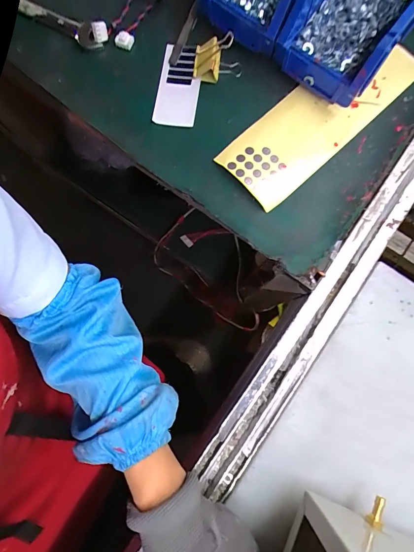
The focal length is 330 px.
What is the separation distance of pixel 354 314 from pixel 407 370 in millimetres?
74

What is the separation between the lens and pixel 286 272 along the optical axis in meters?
0.34

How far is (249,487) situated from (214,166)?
0.32 metres

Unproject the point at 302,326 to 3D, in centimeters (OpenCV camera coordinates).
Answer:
(10.1, 5.3, 34.8)

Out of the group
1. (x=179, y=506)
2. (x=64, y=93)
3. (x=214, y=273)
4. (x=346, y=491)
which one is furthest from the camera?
(x=214, y=273)

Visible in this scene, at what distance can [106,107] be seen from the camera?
35.8 centimetres

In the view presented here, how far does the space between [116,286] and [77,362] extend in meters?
0.08

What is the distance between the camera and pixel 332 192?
1.127 ft

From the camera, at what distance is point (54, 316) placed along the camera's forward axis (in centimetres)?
30.4

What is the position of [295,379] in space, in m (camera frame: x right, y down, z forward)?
(0.091, 0.106, 0.337)

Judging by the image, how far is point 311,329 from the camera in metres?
0.35

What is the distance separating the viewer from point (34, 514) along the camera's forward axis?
0.48 m

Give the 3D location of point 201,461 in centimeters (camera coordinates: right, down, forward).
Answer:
(-0.6, 18.4, 32.6)

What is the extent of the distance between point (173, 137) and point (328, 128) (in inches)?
6.77

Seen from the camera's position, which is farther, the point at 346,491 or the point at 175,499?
the point at 346,491

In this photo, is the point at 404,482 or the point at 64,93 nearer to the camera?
the point at 404,482

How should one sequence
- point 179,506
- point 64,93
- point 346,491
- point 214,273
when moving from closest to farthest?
point 179,506 → point 346,491 → point 64,93 → point 214,273

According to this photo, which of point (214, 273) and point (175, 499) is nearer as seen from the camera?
point (175, 499)

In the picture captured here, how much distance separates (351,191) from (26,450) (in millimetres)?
514

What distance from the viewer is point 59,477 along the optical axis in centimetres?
51.1

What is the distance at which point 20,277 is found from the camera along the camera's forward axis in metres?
0.27

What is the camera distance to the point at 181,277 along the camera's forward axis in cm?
88.9

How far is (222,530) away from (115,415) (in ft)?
0.42
